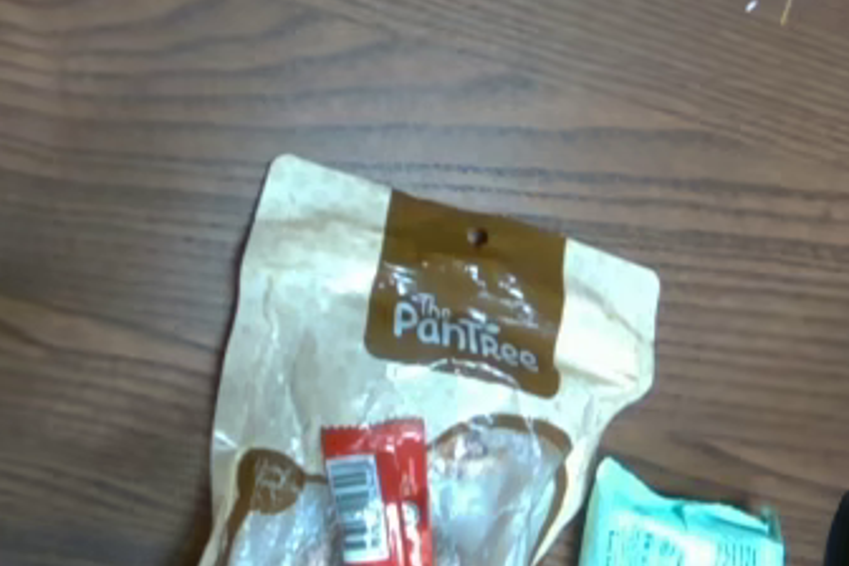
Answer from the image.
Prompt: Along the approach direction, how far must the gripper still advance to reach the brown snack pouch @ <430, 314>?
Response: 16.4 centimetres

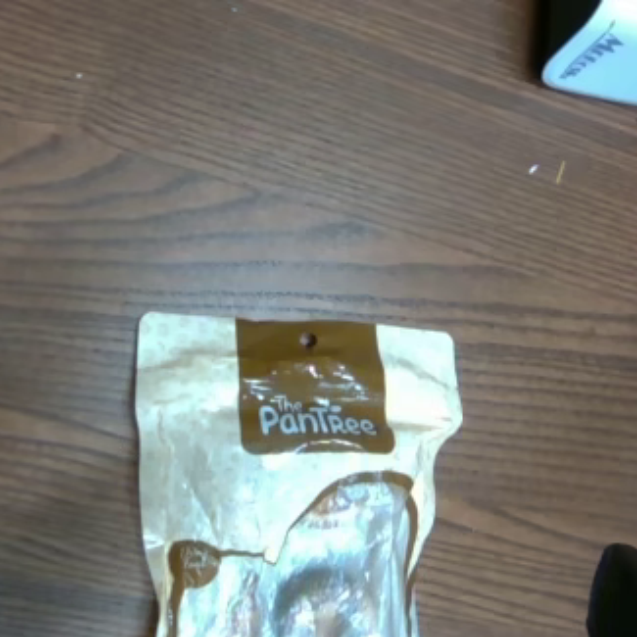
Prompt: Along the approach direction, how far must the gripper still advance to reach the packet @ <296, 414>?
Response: 17.8 centimetres

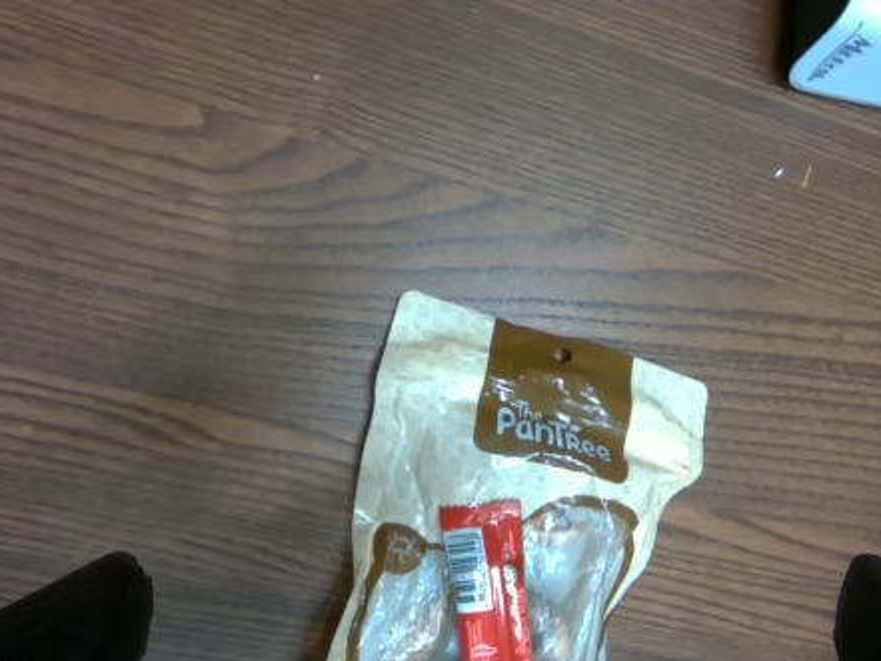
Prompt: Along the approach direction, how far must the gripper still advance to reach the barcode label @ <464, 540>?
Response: 13.4 centimetres

